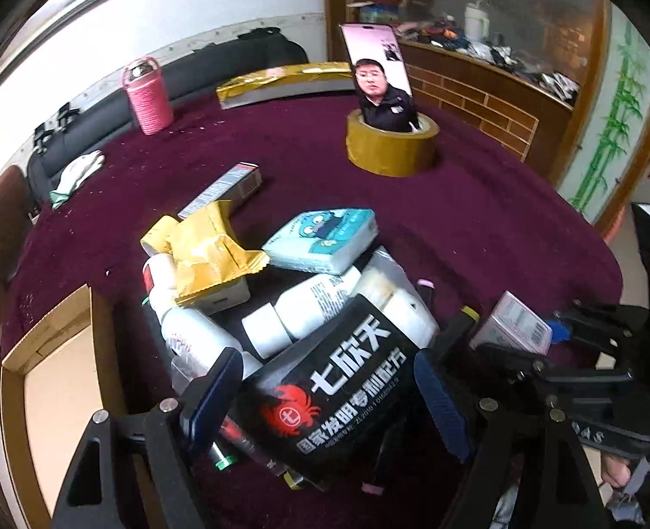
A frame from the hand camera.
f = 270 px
**Tell me: the spot at pixel [336, 420] or the spot at pixel [454, 100], which is nearer the camera?**
The spot at pixel [336, 420] is closest.

**Tell me: the spot at pixel [320, 370] or the spot at pixel [375, 80], which is nearer the camera?**
The spot at pixel [320, 370] is closest.

**Tell me: the spot at pixel [459, 262] or the black pouch at pixel [331, 388], which is nearer the camera?**
The black pouch at pixel [331, 388] is closest.

**Tell me: the spot at pixel [231, 385] or the spot at pixel [467, 400], which is nearer the camera?**
The spot at pixel [467, 400] is closest.

**Based on this photo, what's the distance between the black pouch at pixel [331, 388] and the spot at pixel [467, 400]? Report lengths in centimetres. Round it.**
Looks like 6 centimeters.

**I want to know how far the spot at pixel [336, 420] is from the spot at pixel [459, 262]. Report lengths in centimetres. Round it.**
Estimated: 16 centimeters.

